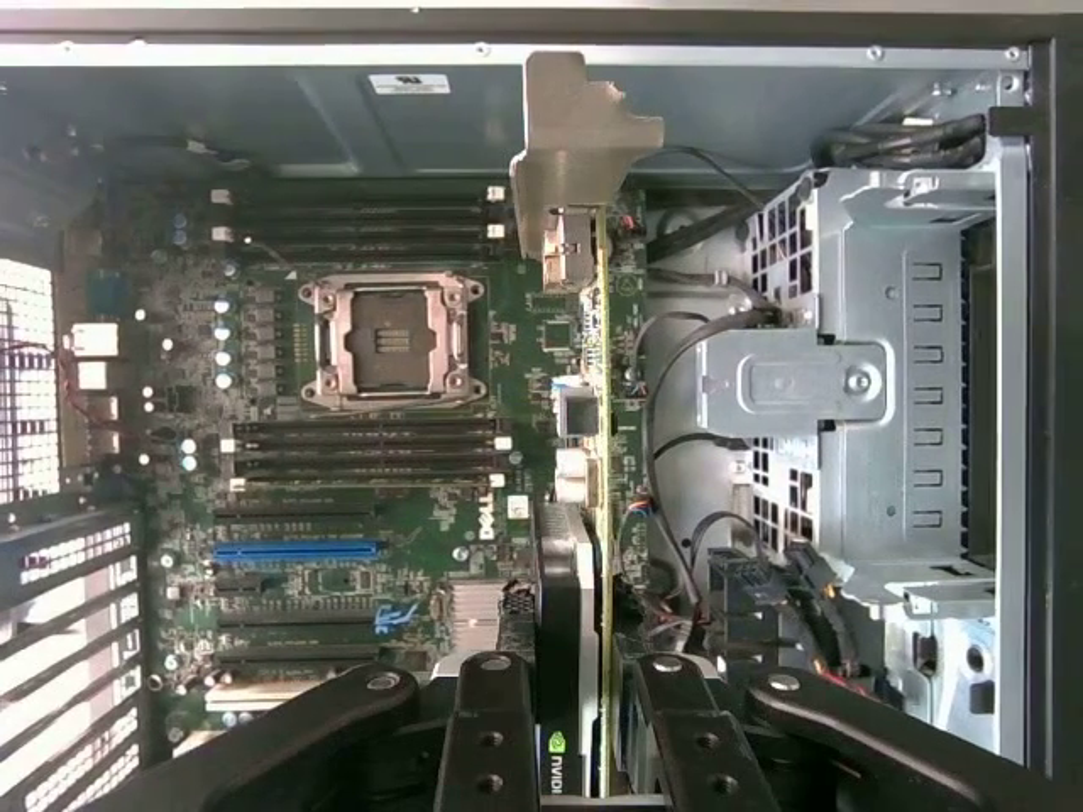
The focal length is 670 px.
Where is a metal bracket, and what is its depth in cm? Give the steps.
Pixel: (769, 381)
Edges: (699, 382), (884, 382)
Apparent size = 884 - 699 = 185 px
Actual size ~ 8.5 cm
Distance = focal length * actual size / apparent size = 670 * 8.5 / 185 = 30.8 cm
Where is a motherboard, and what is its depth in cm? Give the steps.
Pixel: (356, 389)
Edges: (124, 463), (639, 460)
Apparent size = sqrt((639 - 124)**2 + (463 - 460)**2) = 515 px
Actual size ~ 28.7 cm
Distance = focal length * actual size / apparent size = 670 * 28.7 / 515 = 37.3 cm
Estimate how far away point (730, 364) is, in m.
0.299
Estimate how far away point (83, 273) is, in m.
0.351
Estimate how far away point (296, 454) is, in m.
0.369
